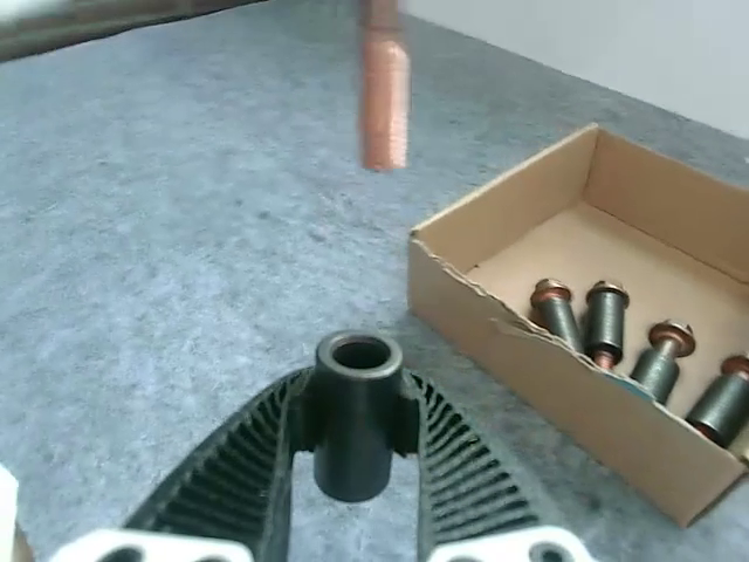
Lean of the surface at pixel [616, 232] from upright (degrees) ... 86
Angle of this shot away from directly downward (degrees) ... 46
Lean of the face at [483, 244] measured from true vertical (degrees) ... 2
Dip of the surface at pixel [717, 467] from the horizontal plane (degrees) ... 89
